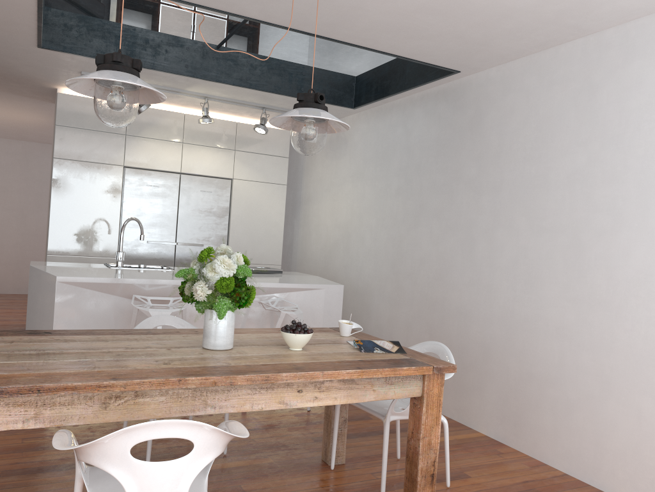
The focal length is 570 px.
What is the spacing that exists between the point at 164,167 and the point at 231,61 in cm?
150

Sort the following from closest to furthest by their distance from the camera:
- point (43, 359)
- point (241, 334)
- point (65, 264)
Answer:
point (43, 359) → point (241, 334) → point (65, 264)

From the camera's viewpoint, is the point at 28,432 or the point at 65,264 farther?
the point at 65,264

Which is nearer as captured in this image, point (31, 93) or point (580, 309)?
point (580, 309)

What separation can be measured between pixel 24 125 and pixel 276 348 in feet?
22.5

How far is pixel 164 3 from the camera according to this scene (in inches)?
157

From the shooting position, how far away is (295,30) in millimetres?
3492

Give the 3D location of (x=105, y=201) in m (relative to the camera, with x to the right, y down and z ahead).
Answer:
(-2.18, -0.44, 5.58)

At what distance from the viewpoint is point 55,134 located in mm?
5357

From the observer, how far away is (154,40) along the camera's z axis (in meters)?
4.56

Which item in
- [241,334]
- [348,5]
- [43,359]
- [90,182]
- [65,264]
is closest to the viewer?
[43,359]

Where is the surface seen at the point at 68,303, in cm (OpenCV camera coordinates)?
(-170, 38, 372)

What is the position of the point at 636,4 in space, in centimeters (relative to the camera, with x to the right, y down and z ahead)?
(154, -120, 283)

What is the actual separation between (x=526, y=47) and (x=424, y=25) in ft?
2.35

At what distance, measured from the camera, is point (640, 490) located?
112 inches

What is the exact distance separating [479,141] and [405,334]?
1.67m

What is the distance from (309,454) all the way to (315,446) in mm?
140

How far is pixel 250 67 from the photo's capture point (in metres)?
4.93

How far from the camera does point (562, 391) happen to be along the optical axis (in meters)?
3.28

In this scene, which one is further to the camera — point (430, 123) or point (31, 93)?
point (31, 93)

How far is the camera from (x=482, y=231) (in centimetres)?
394

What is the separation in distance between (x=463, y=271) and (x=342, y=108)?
7.25 ft

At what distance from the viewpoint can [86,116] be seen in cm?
547
